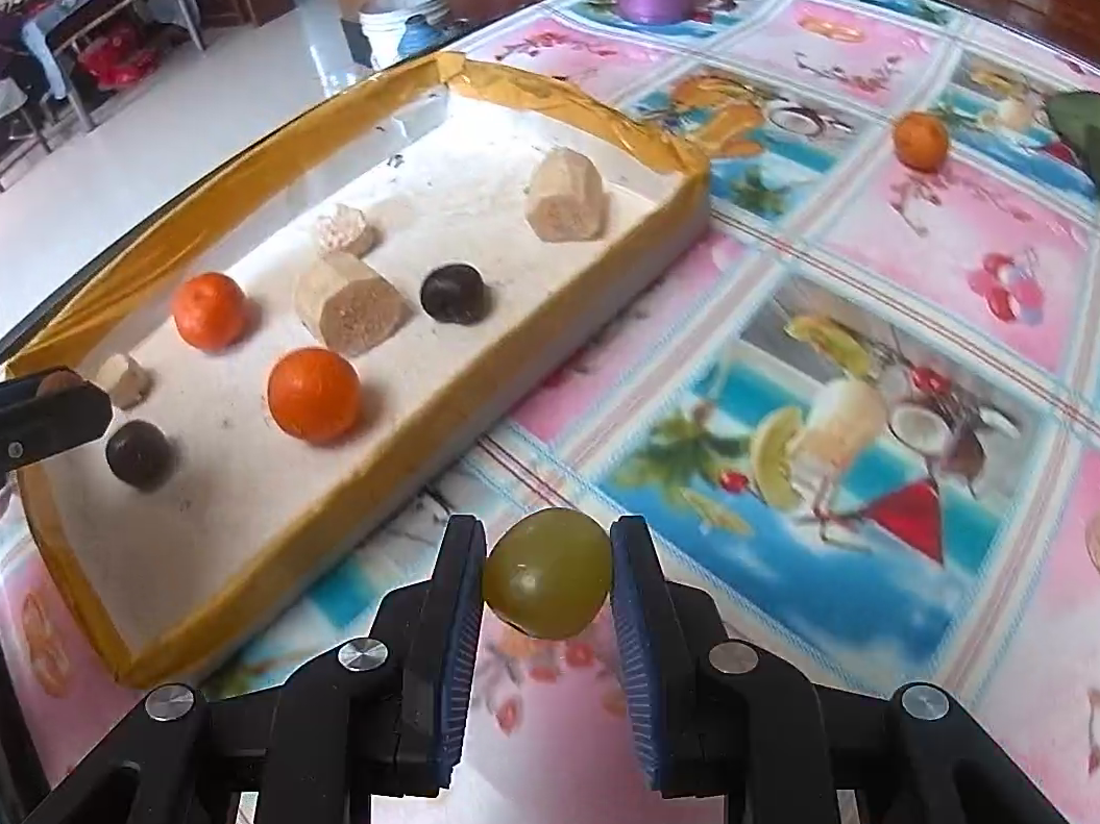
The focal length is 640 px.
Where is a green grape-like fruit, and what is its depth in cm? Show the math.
Position in the image: (545, 587)
Endpoints: (516, 627), (585, 515)
Span in pixels = sqrt((585 - 516)^2 + (627 - 515)^2) = 132 px
Real span: about 2.5 cm
Depth = focal length * real span / span in pixels = 640 * 2.5 / 132 = 12.1 cm
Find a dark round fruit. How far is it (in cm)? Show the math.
Position in the image: (453, 291)
Endpoints: (420, 294), (488, 294)
Span in pixels = 488 - 420 = 68 px
Real span: about 2.7 cm
Depth = focal length * real span / span in pixels = 640 * 2.7 / 68 = 25.4 cm
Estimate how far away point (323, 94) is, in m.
2.241
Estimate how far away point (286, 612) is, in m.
0.190
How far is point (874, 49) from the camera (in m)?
0.375
